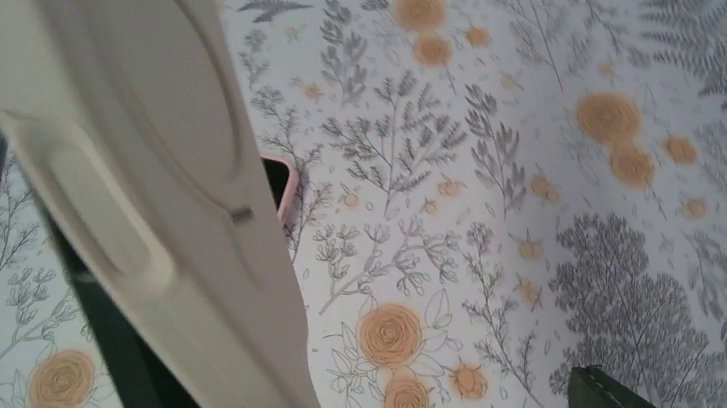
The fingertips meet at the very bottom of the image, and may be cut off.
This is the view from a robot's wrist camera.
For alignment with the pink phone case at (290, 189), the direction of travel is left.
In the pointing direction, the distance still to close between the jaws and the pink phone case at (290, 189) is 20.3 cm.
